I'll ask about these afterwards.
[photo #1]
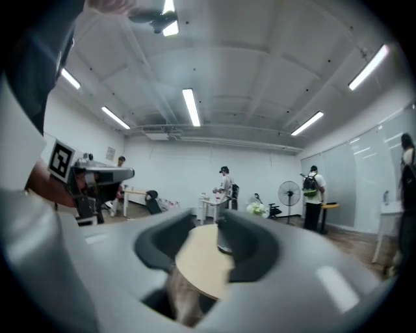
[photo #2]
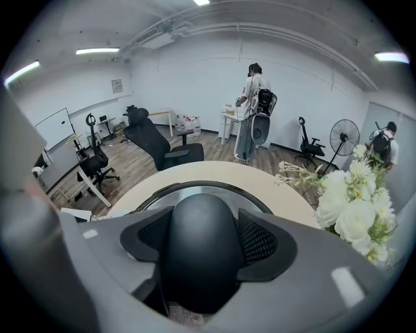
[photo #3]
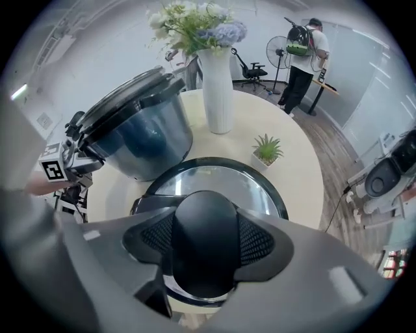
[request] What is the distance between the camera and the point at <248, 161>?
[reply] About 27 centimeters.
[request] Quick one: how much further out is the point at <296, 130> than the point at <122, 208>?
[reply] About 7 centimeters.
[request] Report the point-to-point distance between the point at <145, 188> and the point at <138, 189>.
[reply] About 3 centimeters.
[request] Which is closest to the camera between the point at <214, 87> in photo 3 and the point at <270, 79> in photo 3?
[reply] The point at <214, 87> in photo 3.
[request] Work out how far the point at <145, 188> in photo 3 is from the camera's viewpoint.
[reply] About 26 centimeters.
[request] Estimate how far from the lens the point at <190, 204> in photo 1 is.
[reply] About 338 centimeters.
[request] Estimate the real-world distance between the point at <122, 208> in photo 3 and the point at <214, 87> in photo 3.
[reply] About 45 centimeters.
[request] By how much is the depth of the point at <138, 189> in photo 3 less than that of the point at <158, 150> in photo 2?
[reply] 84 centimeters.
